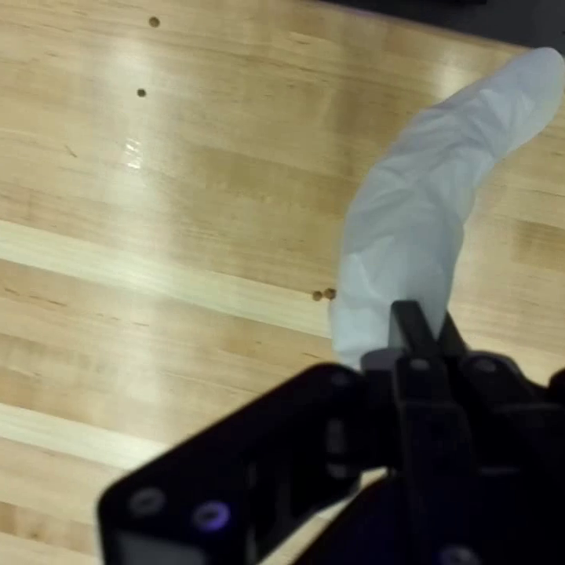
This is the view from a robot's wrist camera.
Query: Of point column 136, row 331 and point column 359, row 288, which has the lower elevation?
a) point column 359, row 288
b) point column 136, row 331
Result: b)
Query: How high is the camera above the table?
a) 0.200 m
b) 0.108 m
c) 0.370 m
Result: c)
